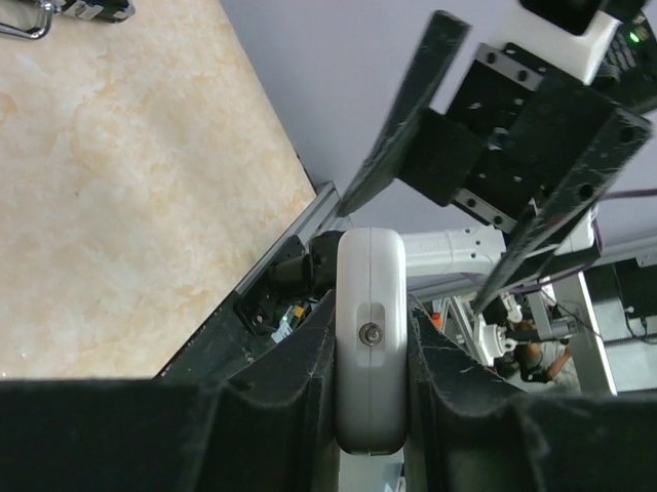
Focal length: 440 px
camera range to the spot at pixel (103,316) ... 43.3 centimetres
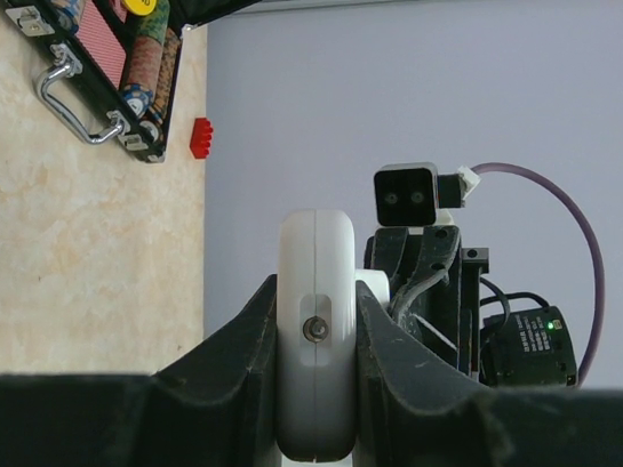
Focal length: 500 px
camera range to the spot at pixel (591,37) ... 87.4 centimetres
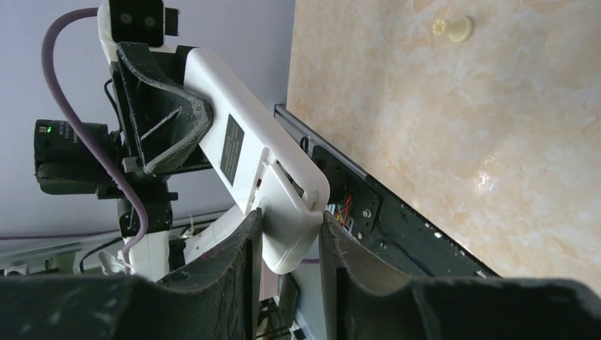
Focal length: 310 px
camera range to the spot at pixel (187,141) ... 18.2 centimetres
